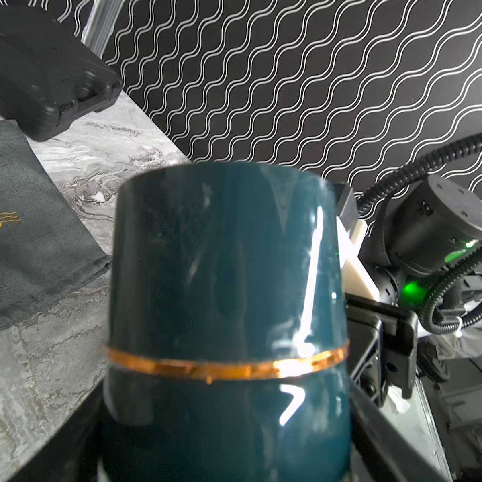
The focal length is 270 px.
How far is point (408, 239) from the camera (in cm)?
19.7
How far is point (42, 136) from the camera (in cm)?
40.7
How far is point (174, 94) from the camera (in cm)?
68.5
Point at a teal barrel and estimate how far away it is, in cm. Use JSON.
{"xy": [226, 378], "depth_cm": 5.6}
